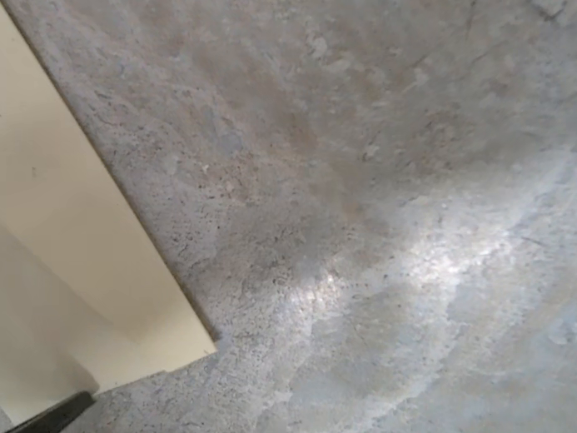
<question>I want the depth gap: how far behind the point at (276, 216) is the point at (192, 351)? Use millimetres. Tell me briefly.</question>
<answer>The point at (192, 351) sits deeper in the scene than the point at (276, 216), by 27 mm.</answer>
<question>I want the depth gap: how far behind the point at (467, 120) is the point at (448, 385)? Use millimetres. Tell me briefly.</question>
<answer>The point at (448, 385) sits deeper in the scene than the point at (467, 120), by 29 mm.</answer>
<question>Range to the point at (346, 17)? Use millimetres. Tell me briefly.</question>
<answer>Seen from the camera, the point at (346, 17) lies at a depth of 129 mm.</answer>
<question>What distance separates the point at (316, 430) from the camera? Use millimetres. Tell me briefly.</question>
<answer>In this image, the depth of the point at (316, 430) is roughly 181 mm.</answer>
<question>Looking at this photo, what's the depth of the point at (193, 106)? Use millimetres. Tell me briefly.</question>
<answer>The point at (193, 106) has a depth from the camera of 149 mm.</answer>
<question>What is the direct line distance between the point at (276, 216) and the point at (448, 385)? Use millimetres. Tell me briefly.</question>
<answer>Straight-line distance, the point at (276, 216) to the point at (448, 385): 64 mm.</answer>
